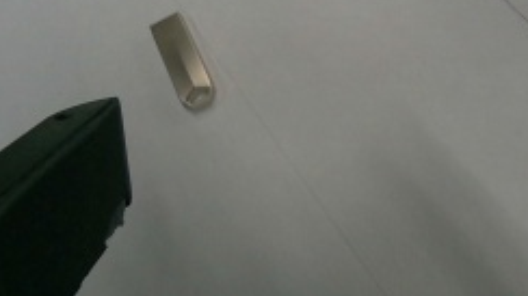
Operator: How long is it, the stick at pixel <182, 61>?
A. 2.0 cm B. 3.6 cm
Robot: B. 3.6 cm
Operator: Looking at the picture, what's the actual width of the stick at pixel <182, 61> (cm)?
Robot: 1.2 cm.
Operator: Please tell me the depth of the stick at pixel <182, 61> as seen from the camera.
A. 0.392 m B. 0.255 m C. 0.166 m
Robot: C. 0.166 m
